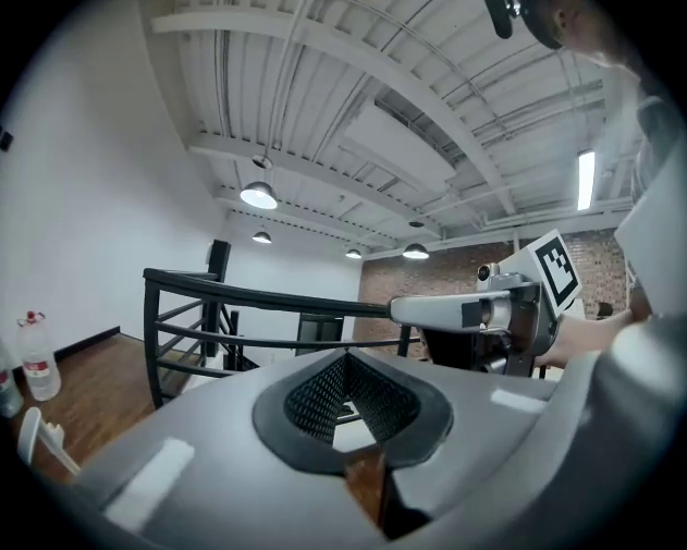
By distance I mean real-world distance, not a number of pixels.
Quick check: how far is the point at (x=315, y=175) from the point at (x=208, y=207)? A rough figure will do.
283cm

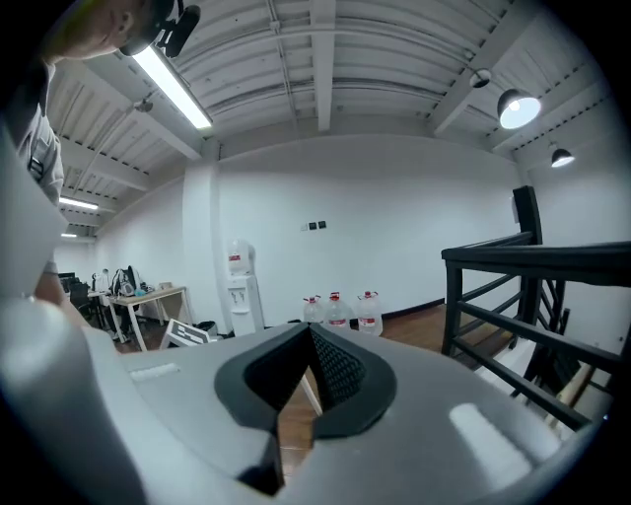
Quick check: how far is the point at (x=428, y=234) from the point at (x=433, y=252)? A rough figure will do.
28cm

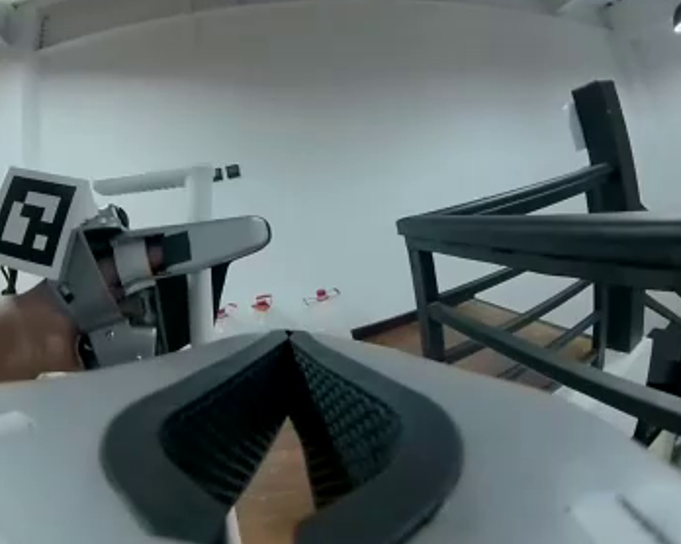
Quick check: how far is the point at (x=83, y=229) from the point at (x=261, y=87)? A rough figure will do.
205cm

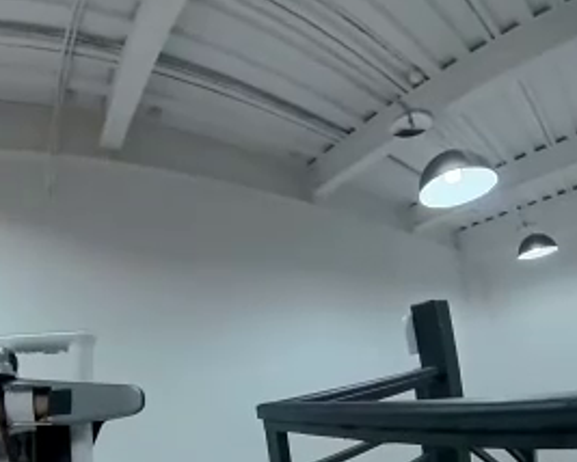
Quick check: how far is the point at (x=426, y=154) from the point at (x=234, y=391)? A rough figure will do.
304cm

